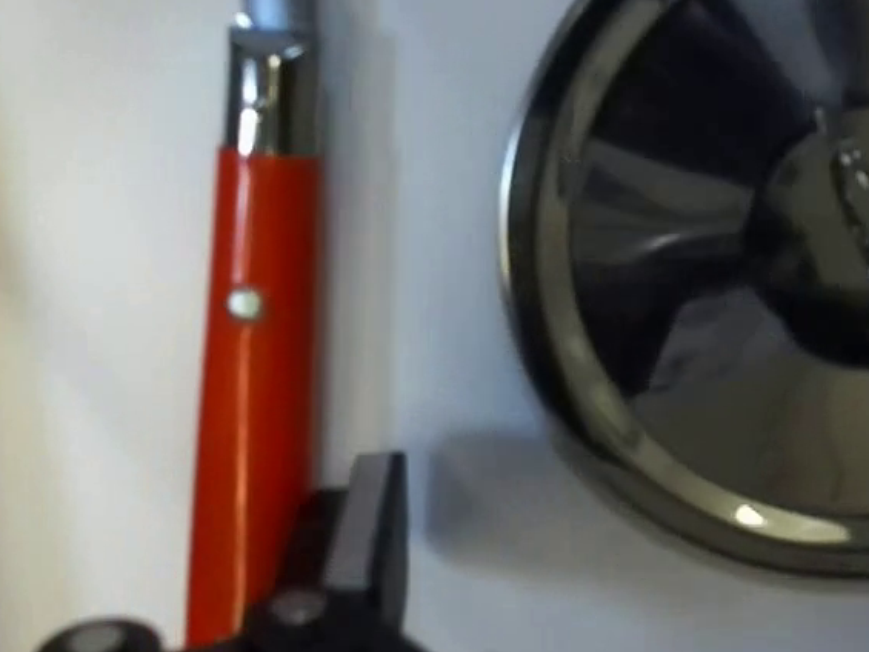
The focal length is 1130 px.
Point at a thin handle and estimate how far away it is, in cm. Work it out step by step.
Position in the image: (254, 435)
Edges: (201, 397), (310, 404)
Size in pixels = √((310 - 201)² + (404 - 397)²) = 109 px
Real size ≈ 1.5 cm
Distance = focal length × real size / size in pixels = 1130 × 1.5 / 109 = 15.6 cm
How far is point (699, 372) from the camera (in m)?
0.156
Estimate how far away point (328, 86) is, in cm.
15.0
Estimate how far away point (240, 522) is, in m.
0.156
